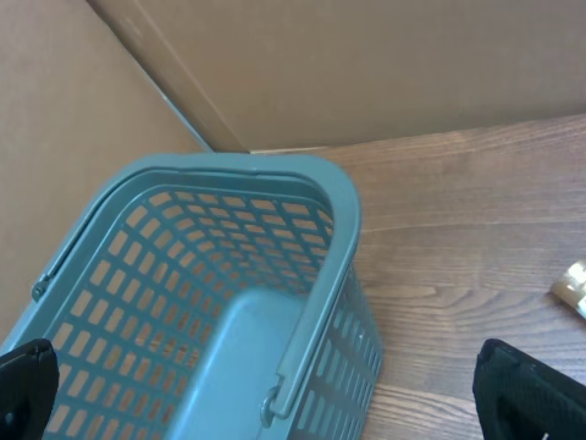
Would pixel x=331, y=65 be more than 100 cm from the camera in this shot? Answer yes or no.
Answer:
no
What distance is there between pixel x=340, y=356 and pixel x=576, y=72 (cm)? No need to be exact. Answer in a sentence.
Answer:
Measured point to point, pixel x=340, y=356 and pixel x=576, y=72 are 46 cm apart.
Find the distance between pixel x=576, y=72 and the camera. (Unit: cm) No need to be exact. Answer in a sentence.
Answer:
The range from the camera to pixel x=576, y=72 is 51 cm.
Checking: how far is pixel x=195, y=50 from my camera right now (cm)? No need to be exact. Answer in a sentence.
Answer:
In this image, the depth of pixel x=195, y=50 is roughly 65 cm.
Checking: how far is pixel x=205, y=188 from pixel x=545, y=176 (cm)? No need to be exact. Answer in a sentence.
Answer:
Between pixel x=205, y=188 and pixel x=545, y=176, the distance is 42 cm.
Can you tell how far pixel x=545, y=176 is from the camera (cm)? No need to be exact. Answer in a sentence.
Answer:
In this image, the depth of pixel x=545, y=176 is roughly 52 cm.
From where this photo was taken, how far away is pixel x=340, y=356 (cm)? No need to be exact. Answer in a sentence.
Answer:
Relative to the camera, pixel x=340, y=356 sits at a depth of 31 cm.
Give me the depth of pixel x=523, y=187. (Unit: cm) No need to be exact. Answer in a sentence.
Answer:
Pixel x=523, y=187 lies at roughly 52 cm from the camera.
